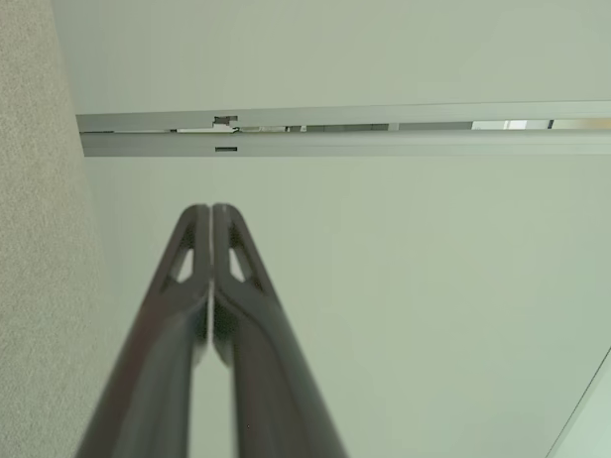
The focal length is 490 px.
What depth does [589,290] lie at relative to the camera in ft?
3.140

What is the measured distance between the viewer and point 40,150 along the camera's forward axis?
0.293m

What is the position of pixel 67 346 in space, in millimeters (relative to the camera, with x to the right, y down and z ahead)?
(-176, 90, 341)

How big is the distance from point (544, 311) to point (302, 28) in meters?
0.676

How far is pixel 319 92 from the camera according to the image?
0.700 meters

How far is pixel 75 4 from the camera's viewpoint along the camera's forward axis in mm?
586

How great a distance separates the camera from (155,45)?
63.1cm

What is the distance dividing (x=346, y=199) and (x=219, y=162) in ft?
0.699

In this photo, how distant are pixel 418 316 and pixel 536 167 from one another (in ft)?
1.081

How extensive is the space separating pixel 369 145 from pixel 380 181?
6.7cm

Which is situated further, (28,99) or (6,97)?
(28,99)

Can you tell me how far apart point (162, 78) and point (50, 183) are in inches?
15.56

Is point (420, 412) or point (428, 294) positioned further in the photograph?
point (420, 412)

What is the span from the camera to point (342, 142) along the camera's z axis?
0.751 metres

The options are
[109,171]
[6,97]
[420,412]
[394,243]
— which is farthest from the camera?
[420,412]

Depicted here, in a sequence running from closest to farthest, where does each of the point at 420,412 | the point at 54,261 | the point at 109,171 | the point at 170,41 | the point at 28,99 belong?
the point at 28,99, the point at 54,261, the point at 170,41, the point at 109,171, the point at 420,412

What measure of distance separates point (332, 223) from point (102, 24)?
47.5 cm

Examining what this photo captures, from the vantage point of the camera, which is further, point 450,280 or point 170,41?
point 450,280

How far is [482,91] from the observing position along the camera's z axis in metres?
0.727

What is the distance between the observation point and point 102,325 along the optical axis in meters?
0.423

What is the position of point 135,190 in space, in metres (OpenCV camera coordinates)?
(-0.276, -0.062, 0.760)

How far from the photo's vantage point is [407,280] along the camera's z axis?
912mm

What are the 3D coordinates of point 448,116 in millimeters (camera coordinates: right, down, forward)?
(202, -163, 744)
